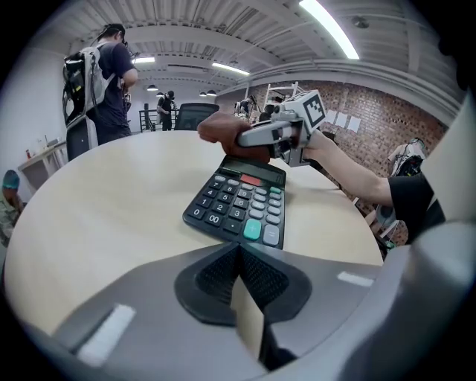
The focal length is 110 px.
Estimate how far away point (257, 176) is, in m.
0.191
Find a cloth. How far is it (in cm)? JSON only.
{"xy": [222, 132], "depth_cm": 16.6}
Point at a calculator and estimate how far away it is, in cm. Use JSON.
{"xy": [242, 205], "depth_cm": 14.7}
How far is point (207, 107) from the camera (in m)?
1.042
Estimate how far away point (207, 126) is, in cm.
15.8
